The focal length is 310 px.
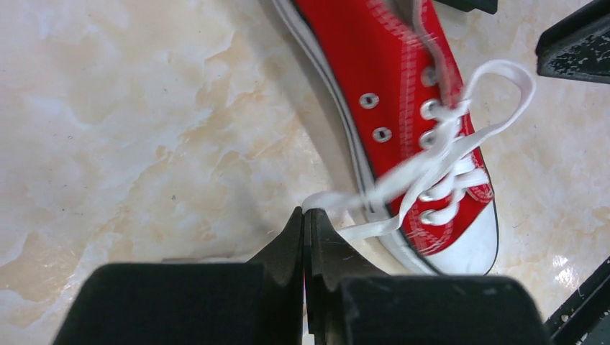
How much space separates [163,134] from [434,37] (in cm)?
14.4

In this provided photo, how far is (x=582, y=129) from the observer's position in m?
0.292

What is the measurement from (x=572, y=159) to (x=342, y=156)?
0.239 meters

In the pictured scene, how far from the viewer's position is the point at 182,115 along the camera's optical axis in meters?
0.172

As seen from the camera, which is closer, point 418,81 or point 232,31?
point 418,81

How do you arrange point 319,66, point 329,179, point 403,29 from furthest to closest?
point 329,179
point 319,66
point 403,29

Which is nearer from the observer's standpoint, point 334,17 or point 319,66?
point 334,17

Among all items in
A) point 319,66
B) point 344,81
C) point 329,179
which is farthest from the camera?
point 329,179

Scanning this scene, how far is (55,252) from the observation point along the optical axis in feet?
0.497

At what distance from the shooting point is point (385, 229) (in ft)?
0.625

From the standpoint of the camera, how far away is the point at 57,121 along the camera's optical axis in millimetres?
152

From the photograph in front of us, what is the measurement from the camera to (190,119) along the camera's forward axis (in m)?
0.174

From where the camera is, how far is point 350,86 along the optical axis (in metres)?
0.155

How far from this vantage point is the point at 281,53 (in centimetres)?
19.2

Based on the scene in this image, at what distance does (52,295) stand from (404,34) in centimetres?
20.6

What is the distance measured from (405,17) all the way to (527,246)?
0.237m

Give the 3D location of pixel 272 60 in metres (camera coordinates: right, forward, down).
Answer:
(-0.023, 0.190, -0.069)

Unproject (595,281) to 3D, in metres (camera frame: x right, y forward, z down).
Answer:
(0.288, 0.310, 0.110)

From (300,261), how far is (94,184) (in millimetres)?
130

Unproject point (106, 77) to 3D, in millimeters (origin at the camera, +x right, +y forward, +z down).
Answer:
(-106, 160, -49)

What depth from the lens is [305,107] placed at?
197mm

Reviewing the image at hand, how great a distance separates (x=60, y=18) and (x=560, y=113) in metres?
0.378
